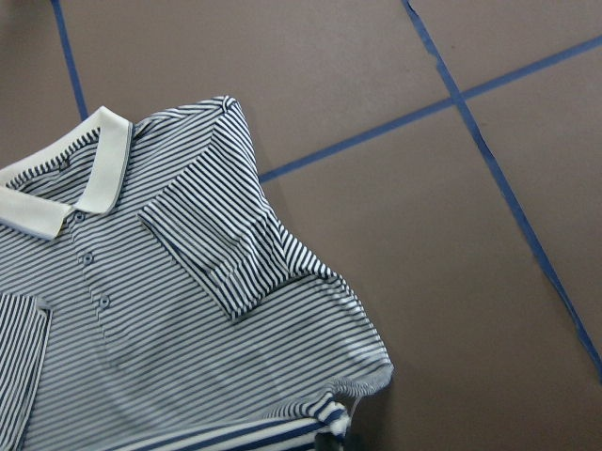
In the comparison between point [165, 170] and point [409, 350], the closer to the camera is point [409, 350].
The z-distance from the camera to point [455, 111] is 18.0 in.
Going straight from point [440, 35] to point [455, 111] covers 3.7 in.
